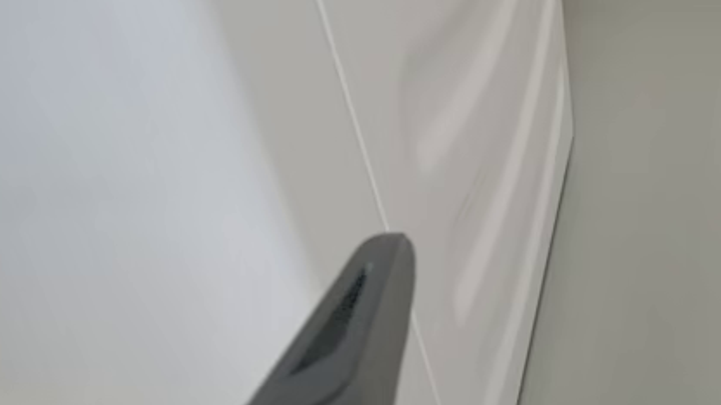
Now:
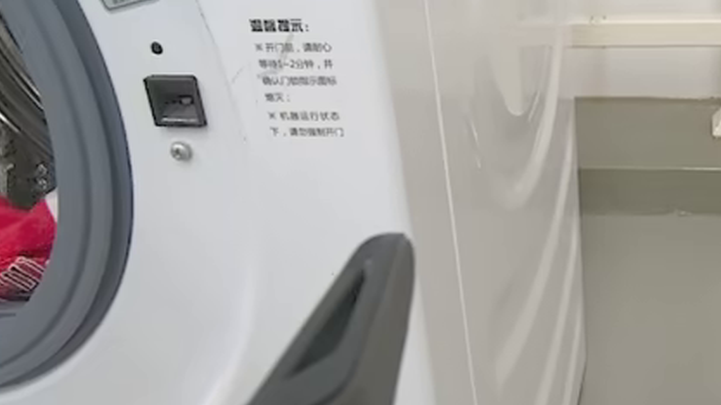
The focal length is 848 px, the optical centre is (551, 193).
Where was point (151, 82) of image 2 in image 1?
out of view
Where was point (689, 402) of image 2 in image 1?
[691, 181]
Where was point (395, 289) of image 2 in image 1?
on the gripper
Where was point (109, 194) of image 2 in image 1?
out of view
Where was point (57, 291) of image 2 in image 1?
out of view
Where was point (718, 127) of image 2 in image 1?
out of view
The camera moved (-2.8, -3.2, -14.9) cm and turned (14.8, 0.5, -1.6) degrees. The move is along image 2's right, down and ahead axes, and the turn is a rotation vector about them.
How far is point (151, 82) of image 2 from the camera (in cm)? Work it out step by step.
Match in image 1: out of view, so can't triangulate
Depth ≈ 35.1 cm
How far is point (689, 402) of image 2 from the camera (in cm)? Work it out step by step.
Match in image 1: (691, 181)
Lens distortion: small
Corrected for the turn = (691, 181) rotated by (-14.8, -0.5, 1.6) degrees = (685, 408)
Parallax in y = 408 - 402 = 6 px, too small to triangulate
Depth ≈ 88.5 cm
